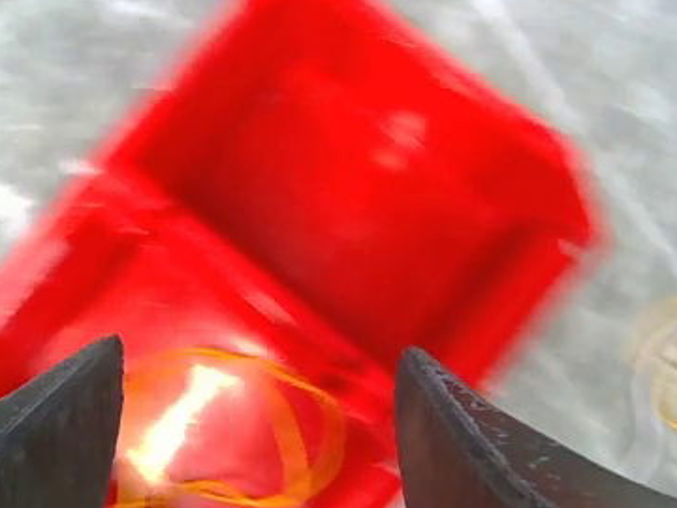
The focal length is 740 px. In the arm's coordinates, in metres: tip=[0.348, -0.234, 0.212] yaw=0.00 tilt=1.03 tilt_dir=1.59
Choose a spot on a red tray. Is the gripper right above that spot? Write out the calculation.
Red tray: pixel (324, 202)
Where the gripper would land: (288, 373)
Gap right in the image: about 0.016 m
Gap up in the image: about 0.081 m
Image right, in the arm's axes = (cos(yaw), sin(yaw)) = (cos(0.00), sin(0.00)) = (1.000, 0.000)
Image up, in the arm's axes = (-sin(yaw), cos(yaw)) = (0.000, 1.000)
Move = gap right * image right + gap up * image up = 0.016 * (1.000, 0.000) + 0.081 * (0.000, 1.000) = (0.016, 0.081) m
Target = tip + move = (0.348, -0.234) + (0.016, 0.081) = (0.364, -0.153) m
Distance to move = sqrt(0.016^2 + 0.081^2) = 0.083 m
Lined up (within 0.02 m)? 0.083 >= 0.02, so no
